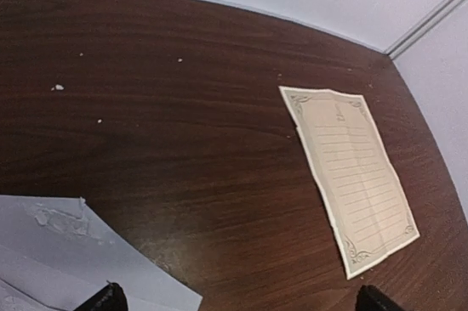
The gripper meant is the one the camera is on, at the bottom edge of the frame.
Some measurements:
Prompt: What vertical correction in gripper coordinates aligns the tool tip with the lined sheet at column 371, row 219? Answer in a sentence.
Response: Move the gripper 12.8cm down.

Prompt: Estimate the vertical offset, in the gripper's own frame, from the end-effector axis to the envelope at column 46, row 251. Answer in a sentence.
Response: Move 4.2cm down.

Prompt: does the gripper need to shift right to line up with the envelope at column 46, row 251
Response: no

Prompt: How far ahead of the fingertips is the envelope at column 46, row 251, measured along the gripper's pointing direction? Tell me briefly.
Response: Approximately 5.7cm.

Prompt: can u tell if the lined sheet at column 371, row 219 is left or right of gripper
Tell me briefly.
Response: My answer: right.

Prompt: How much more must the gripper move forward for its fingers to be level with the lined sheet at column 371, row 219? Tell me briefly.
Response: 21.5cm more.

